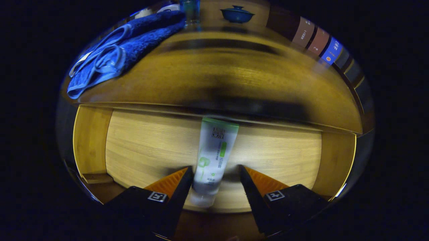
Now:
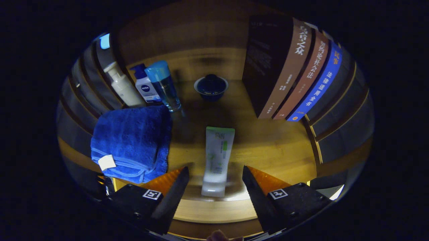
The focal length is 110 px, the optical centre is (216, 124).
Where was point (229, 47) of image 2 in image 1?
out of view
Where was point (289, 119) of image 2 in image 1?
[323, 57]
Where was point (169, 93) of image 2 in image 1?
[193, 6]
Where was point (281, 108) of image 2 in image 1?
[313, 38]
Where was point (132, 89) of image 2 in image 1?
out of view
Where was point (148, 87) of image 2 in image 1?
out of view
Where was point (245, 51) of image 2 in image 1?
out of view
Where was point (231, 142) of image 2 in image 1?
moved
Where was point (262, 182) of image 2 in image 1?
on the gripper
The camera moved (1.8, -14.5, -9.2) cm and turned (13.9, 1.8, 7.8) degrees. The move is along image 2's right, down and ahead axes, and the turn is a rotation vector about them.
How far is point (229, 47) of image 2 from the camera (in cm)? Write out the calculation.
Same point in image 1: out of view, so can't triangulate
Estimated depth ≈ 20.1 cm
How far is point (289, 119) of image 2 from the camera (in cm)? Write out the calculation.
Same point in image 1: (323, 57)
Lens distortion: too large to triangulate
Estimated depth ≈ 22.1 cm
